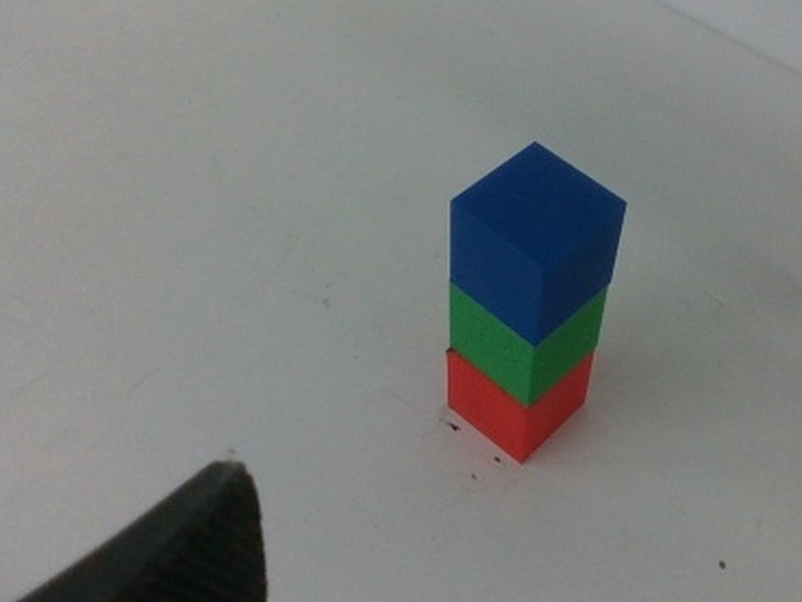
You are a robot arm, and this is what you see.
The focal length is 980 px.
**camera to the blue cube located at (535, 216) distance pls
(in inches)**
Approximately 14.9 inches.

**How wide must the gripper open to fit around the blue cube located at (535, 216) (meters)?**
Approximately 0.070 meters.

